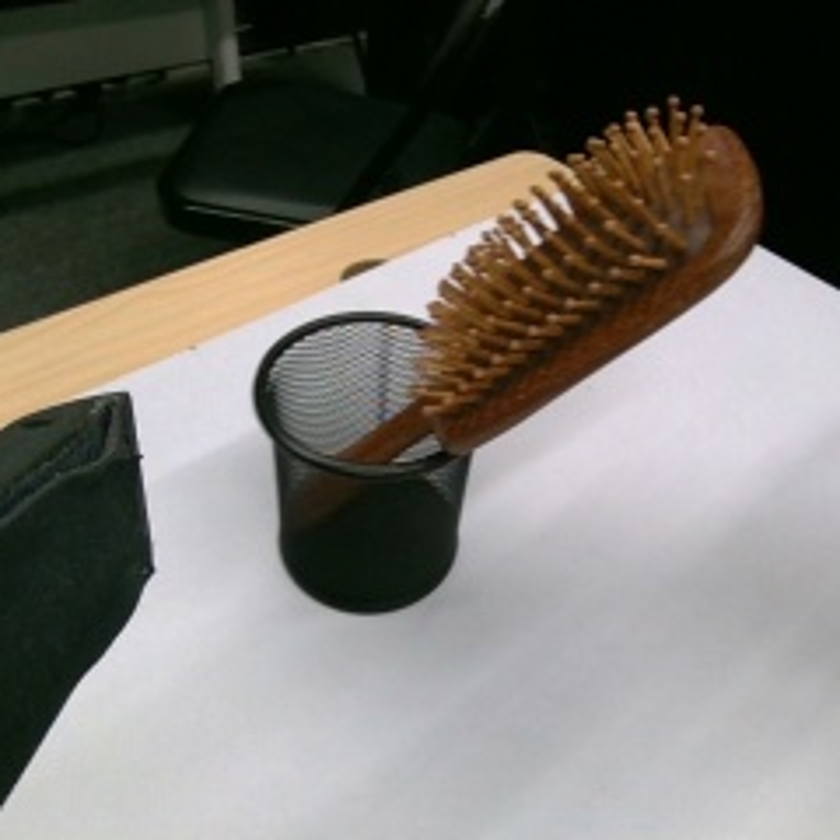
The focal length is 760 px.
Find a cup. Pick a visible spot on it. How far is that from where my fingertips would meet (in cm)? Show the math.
Where the fingertips would meet: at (532, 433), depth ≈ 11.2 cm
Cup: at (362, 477), depth ≈ 26.1 cm
Forward = object depth − fingertip depth = 26.1 − 11.2 = 14.9 cm
Right of the fingertips ≈ -4.5 cm
Down from the fingertips ≈ 1.8 cm
Total distance = √(forward² + right² + down²) = √(14.9² + (-4.5)² + 1.8²) = 15.7 cm
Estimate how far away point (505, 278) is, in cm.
22.8
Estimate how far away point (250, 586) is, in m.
0.336
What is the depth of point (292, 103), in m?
1.130
